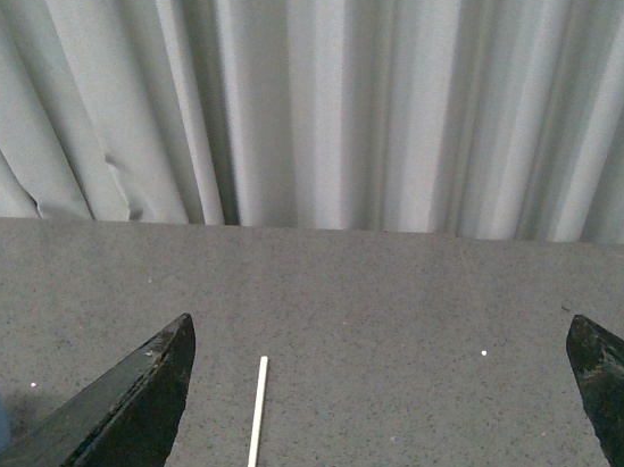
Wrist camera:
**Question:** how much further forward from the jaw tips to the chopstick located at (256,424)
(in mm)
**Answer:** 178

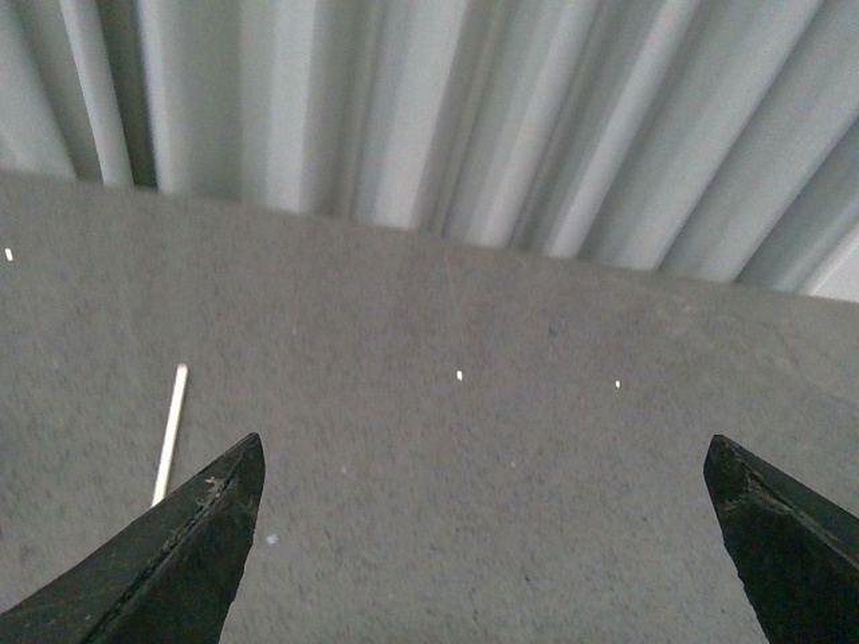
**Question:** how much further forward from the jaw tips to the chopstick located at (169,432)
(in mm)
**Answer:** 206

